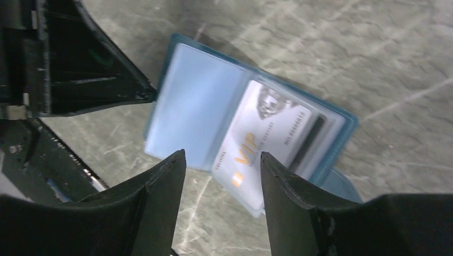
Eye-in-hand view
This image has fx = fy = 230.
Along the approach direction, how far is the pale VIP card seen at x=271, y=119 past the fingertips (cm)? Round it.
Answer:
3 centimetres
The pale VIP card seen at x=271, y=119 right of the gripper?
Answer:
yes
